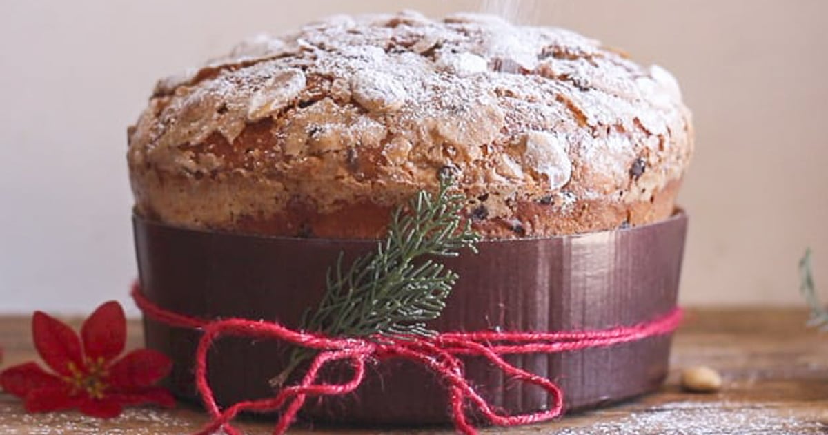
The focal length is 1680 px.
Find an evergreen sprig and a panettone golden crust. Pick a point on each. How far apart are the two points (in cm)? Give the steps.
Evergreen sprig: at (395, 276), depth ≈ 59.1 cm
Panettone golden crust: at (413, 128), depth ≈ 59.6 cm
Gap in the image plane ≈ 5.2 cm
Depth gap = 59.6 − 59.1 = 0.5 cm
Distance = √(gap in the image plane² + depth gap²) = √(5.2² + 0.5²) = 5.2 cm
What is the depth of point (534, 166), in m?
0.60
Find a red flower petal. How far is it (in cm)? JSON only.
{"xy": [145, 397], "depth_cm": 65.3}
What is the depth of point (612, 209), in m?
0.63
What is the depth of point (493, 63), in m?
0.63
